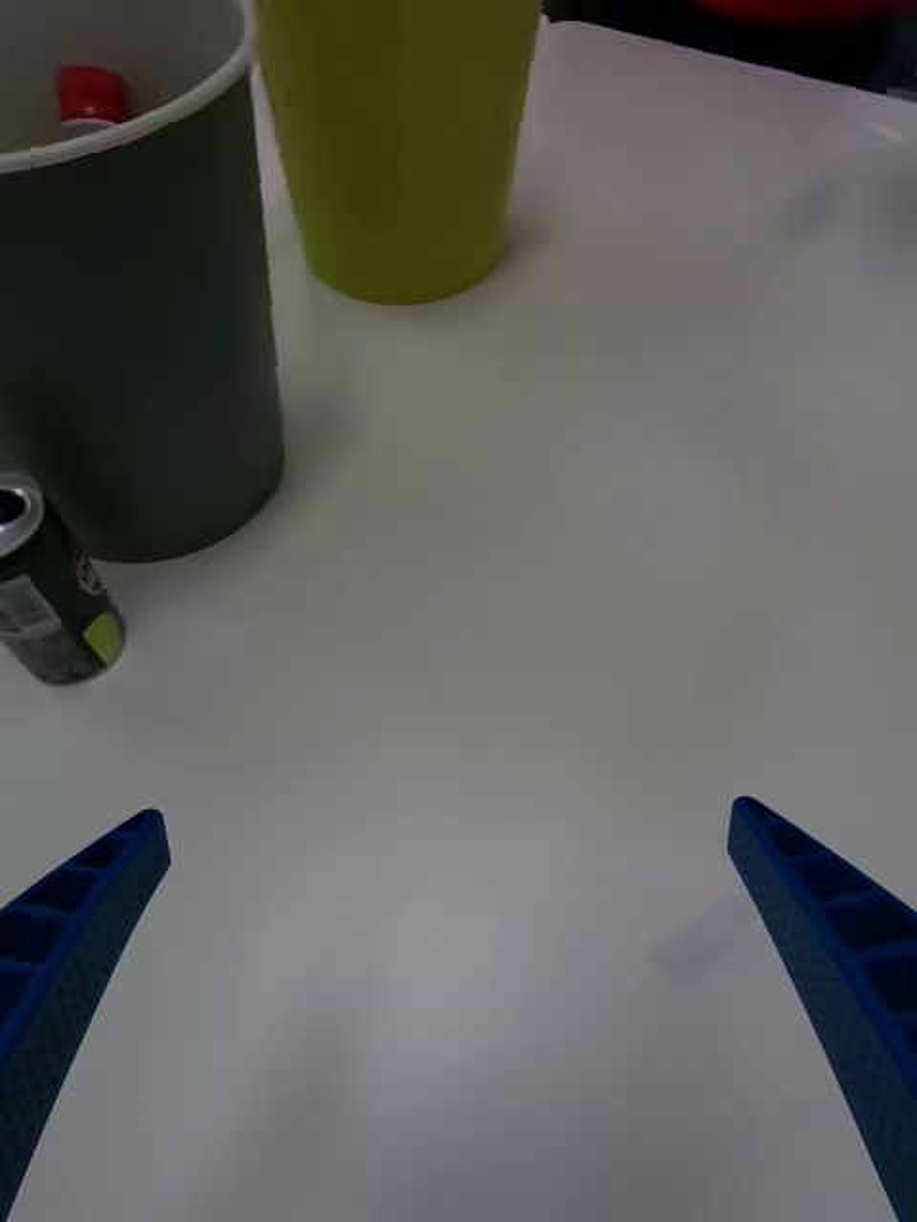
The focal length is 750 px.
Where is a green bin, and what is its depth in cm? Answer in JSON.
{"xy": [396, 146], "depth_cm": 45.7}
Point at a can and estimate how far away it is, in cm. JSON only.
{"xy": [48, 610], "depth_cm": 33.4}
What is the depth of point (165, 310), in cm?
30.3
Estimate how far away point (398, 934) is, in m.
0.323
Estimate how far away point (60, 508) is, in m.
0.384
